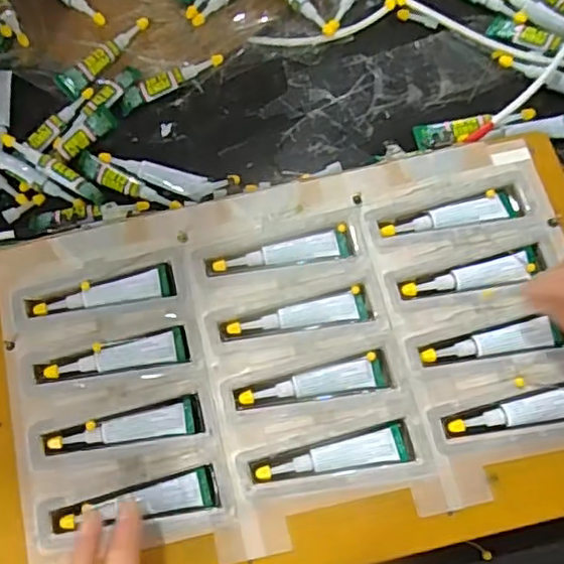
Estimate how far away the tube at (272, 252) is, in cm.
39.8
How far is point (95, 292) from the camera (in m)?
0.389
